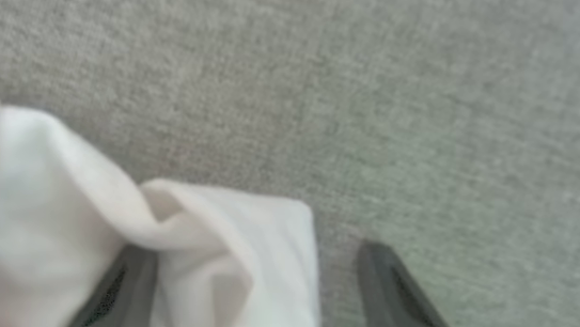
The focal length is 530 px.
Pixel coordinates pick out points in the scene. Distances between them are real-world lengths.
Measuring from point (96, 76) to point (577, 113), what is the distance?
9.5cm

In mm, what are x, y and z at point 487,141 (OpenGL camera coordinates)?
(39, 4, -108)

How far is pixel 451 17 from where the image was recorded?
0.346ft

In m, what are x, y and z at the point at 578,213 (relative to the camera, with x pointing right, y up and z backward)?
(0.061, -0.011, -0.113)

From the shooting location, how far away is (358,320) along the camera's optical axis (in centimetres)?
10.1

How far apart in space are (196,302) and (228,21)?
1.94 inches

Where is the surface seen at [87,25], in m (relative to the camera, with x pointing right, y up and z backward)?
(-0.034, 0.023, -0.088)

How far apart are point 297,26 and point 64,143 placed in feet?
0.150

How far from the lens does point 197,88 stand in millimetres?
93

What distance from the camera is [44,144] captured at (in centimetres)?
7.9

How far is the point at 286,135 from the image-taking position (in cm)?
9.7

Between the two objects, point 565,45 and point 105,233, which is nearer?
point 105,233

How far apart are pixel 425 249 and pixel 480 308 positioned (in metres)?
0.018

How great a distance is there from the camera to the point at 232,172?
9.4cm

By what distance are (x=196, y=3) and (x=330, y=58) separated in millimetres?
26

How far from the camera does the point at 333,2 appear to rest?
0.099m

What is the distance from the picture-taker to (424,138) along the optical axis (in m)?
0.104

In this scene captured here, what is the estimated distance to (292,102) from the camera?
0.097m

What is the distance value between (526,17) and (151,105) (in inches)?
2.96
